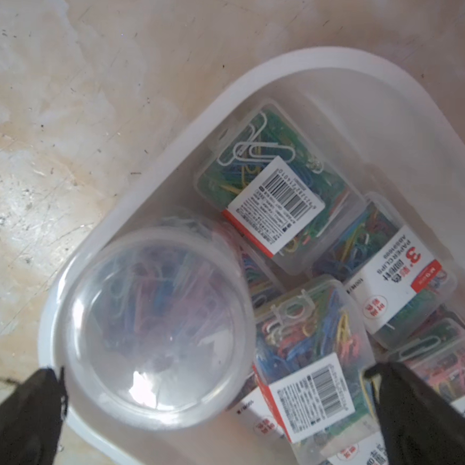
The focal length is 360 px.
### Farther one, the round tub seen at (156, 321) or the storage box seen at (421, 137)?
the storage box

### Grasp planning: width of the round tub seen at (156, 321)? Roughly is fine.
6 cm

